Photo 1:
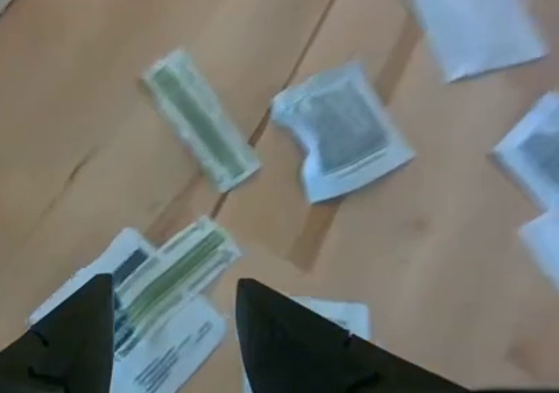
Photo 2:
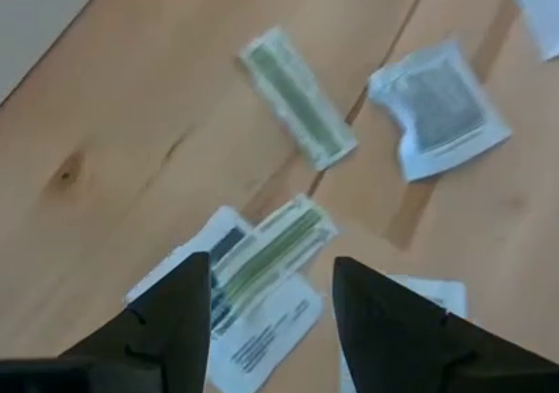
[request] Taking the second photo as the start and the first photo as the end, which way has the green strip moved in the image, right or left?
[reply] left
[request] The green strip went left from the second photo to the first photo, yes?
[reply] yes
